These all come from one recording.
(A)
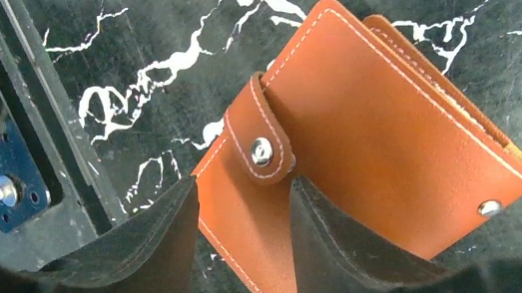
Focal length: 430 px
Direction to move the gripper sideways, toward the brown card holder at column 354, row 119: right.
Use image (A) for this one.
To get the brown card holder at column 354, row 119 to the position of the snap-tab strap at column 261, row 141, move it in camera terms 29 mm to the left, 7 mm down and 11 mm forward.
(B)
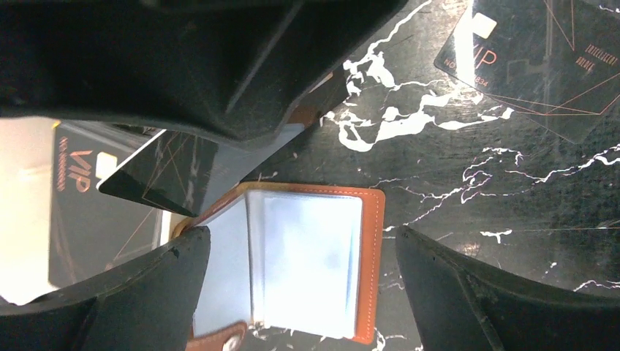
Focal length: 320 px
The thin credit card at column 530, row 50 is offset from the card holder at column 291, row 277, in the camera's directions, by 119 mm to the right, 131 mm up and 68 mm back.
